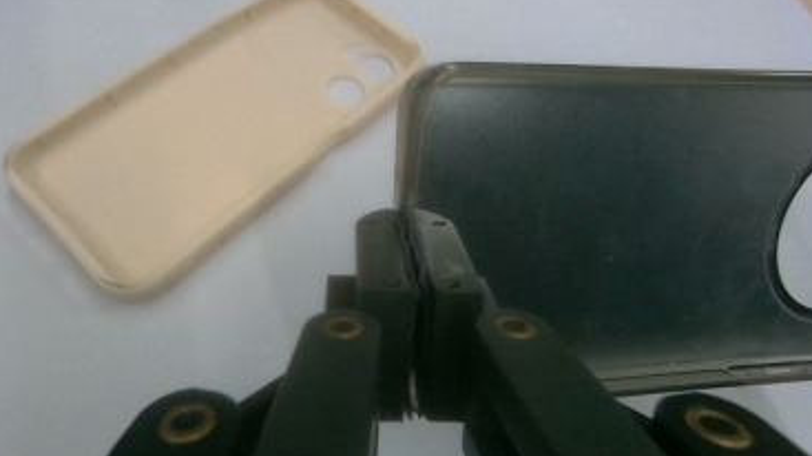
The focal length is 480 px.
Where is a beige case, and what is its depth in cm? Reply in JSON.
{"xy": [147, 175], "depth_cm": 19.2}
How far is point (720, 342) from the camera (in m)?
0.113
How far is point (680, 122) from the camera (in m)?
0.093
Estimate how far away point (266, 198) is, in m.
0.193
